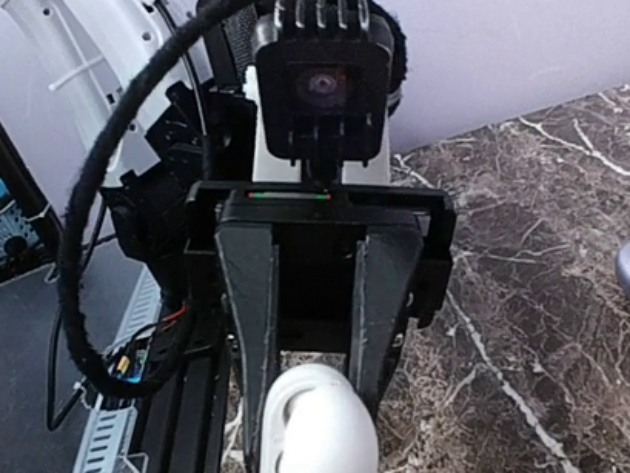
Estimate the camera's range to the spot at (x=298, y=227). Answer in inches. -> around 7.0 in
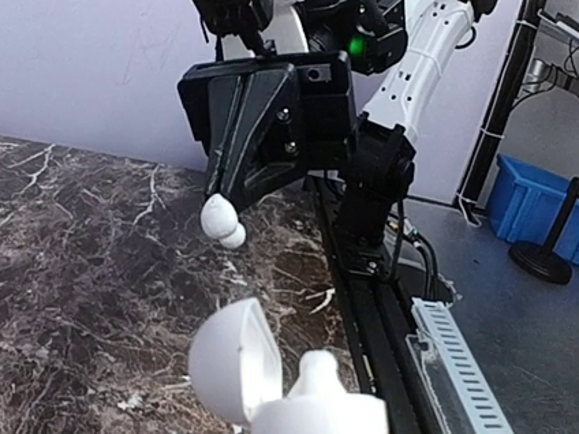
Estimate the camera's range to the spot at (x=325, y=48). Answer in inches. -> around 12.4 in
